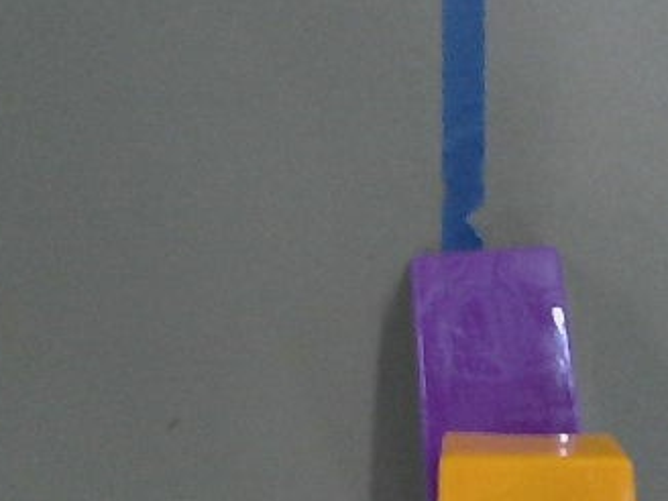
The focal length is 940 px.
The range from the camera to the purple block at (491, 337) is 19.2 cm.
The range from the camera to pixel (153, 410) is 22.2 cm.
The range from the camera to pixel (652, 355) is 21.0 cm.
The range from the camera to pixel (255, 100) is 21.7 cm.
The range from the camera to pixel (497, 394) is 19.0 cm.
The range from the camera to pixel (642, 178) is 20.9 cm.
